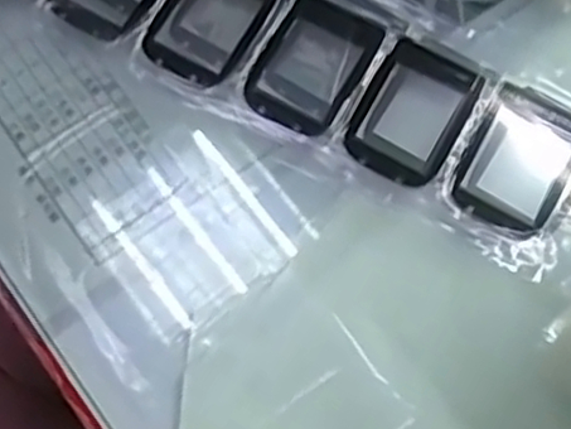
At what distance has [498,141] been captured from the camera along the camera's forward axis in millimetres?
299

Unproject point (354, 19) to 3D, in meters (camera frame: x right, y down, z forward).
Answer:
(0.026, -0.072, 0.316)

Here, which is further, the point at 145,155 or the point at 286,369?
the point at 145,155

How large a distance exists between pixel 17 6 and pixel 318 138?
125 millimetres

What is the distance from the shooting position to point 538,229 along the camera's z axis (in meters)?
0.285

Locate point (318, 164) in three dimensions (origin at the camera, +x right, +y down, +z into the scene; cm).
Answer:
(1.2, -1.7, 29.8)

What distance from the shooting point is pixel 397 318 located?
278mm

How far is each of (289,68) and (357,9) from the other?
3.5 centimetres

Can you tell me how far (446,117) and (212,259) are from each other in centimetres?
9.8

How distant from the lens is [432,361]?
0.272 m

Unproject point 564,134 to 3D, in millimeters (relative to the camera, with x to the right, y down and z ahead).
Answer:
(99, -29, 299)

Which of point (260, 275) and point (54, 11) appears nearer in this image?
point (260, 275)

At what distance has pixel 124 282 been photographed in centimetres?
29.2

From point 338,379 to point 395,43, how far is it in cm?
12.5

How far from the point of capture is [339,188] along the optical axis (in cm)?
29.5

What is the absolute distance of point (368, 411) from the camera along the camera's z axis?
0.269m

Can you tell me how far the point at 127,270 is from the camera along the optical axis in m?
0.293

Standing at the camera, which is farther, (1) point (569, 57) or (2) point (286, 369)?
(1) point (569, 57)

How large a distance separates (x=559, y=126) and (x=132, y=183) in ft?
0.503

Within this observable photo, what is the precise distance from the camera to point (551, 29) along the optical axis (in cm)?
32.1

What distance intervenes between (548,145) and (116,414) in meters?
0.175
